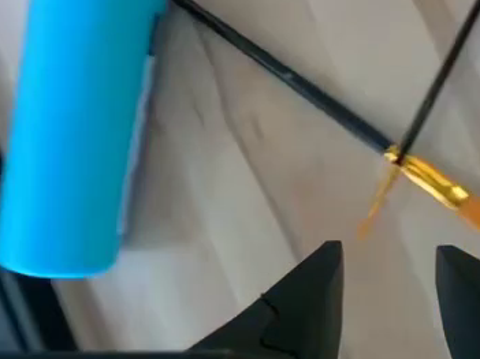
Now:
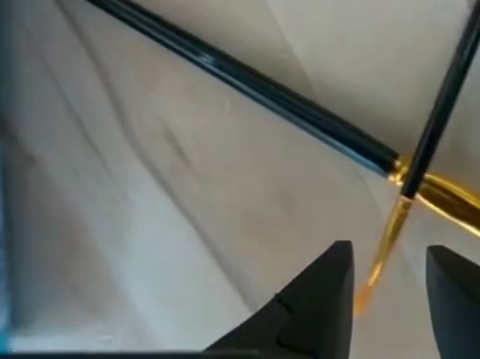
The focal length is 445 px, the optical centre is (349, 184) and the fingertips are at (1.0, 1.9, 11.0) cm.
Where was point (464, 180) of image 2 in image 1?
[431, 163]
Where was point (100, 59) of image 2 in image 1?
[219, 70]
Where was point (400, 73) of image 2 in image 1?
[398, 95]
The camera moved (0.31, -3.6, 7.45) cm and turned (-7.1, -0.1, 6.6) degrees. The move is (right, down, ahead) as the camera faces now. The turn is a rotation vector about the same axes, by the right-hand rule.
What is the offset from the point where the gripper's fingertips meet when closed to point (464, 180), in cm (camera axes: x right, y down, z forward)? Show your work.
Same point in image 1: (431, 163)
Lens distortion: small
Without the rotation = (431, 163) rotated by (7.1, 0.1, -6.6) degrees = (427, 98)
Parallax in y = 98 − 180 = -82 px
Pixels from centre = 98 − 184 = -86 px
Depth = (focal length × move down − pixels from centre × move ahead) ÷ parallax = (445 × (-3.6) − (-86) × 7.45) ÷ (-82) = (-1602 − (-640.7)) ÷ (-82) = -961.3 ÷ (-82) = 11.7 cm
Right of the camera = (x − centre x) × depth ÷ focal length = (464 − 349) × 11.7 ÷ 445 = 3.0 cm
Down from the camera = (y − centre y) × depth ÷ focal length = (180 − 184) × 11.7 ÷ 445 = -0.1 cm
Offset = (right, down, depth) − fingertips = (3.0, -0.1, 11.7) − (1.0, 1.9, 11.0) = (2.0, -2.0, 0.7) cm
Would the fingertips close on that exact spot? maybe
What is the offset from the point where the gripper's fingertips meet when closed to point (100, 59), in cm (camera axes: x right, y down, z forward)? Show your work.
Same point in image 1: (219, 70)
Lens distortion: small
Without the rotation = (219, 70) rotated by (7.1, 0.1, -6.6) degrees = (199, 26)
Parallax in x = 199 − 100 = 99 px
Pixels from centre = 199 − 349 = -150 px
Depth = (focal length × move right − pixels from centre × move ahead) ÷ parallax = (445 × 0.31 − (-150) × 7.45) ÷ 99 = (137.95 − (-1117.5)) ÷ 99 = 1255.45 ÷ 99 = 12.7 cm
Right of the camera = (x − centre x) × depth ÷ focal length = (100 − 349) × 12.7 ÷ 445 = -7.1 cm
Down from the camera = (y − centre y) × depth ÷ focal length = (59 − 184) × 12.7 ÷ 445 = -3.6 cm
Offset = (right, down, depth) − fingertips = (-7.1, -3.6, 12.7) − (1.0, 1.9, 11.0) = (-8.1, -5.5, 1.7) cm
Would the fingertips close on that exact spot? no
